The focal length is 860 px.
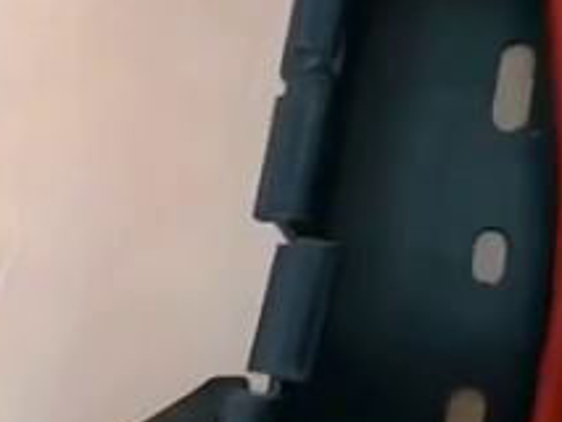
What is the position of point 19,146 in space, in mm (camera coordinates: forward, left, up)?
(128, 37, 9)

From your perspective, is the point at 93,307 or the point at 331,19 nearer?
the point at 331,19

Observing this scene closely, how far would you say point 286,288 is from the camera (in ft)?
0.270

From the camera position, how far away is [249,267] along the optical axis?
120 millimetres

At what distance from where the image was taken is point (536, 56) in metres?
0.114

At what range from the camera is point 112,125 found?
12.7cm

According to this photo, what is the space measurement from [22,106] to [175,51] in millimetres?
23

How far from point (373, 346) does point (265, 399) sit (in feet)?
0.094

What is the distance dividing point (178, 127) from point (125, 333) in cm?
3.0

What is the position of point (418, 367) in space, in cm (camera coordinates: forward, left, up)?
(10.6, -1.7, -2.0)

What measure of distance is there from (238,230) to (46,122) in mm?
32

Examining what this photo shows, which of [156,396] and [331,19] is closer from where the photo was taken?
[331,19]

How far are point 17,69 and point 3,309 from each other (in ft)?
0.114

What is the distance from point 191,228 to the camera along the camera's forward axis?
0.122 metres

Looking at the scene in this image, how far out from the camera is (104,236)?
0.405 feet

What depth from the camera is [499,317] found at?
0.348 ft

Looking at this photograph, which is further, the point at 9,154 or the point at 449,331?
the point at 9,154

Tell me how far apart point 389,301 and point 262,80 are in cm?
3.8

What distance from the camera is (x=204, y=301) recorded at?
12.0 centimetres

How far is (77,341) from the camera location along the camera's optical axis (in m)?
0.121

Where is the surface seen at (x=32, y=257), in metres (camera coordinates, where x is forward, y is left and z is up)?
(0.124, 0.034, -0.007)
